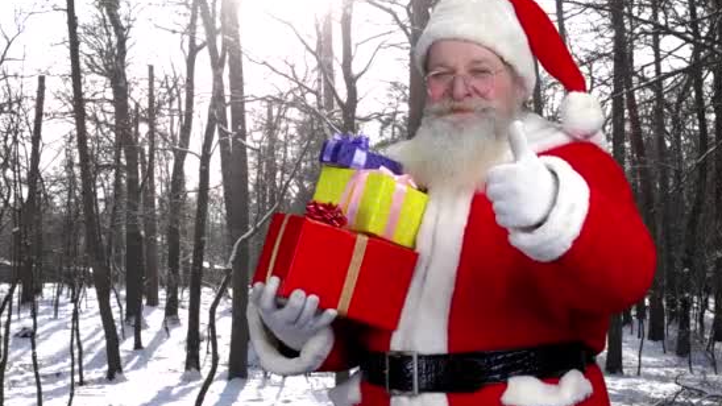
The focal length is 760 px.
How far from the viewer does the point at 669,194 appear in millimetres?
6285

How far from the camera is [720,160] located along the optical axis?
39.8 feet

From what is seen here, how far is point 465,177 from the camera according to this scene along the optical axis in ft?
6.84

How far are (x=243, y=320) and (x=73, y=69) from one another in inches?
175

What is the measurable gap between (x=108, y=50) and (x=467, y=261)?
15.8 m

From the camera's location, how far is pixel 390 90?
34.1 ft

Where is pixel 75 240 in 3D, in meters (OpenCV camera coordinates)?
(-5.63, 0.74, 14.99)

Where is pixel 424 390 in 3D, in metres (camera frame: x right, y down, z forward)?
(0.17, 0.49, 1.96)

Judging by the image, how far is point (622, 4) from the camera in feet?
14.8

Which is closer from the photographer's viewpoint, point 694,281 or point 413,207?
point 413,207

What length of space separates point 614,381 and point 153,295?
15.3m

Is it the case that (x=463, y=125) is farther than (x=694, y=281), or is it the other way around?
(x=694, y=281)

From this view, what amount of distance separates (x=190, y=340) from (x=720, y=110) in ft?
29.8

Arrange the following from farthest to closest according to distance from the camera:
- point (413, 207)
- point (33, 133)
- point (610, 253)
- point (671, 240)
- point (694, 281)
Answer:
point (671, 240), point (694, 281), point (33, 133), point (413, 207), point (610, 253)

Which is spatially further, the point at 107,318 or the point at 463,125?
the point at 107,318

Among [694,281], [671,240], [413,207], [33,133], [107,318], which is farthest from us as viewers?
[671,240]

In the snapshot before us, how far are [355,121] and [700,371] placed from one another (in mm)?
9327

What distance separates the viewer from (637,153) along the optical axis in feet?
41.0

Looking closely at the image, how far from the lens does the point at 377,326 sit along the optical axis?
200 centimetres

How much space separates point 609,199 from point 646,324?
75.0 ft

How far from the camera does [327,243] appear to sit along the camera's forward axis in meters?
1.89

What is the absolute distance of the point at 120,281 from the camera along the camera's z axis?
33.0 metres

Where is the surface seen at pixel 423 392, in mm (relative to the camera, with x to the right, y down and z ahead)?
(162, 488, 1955)
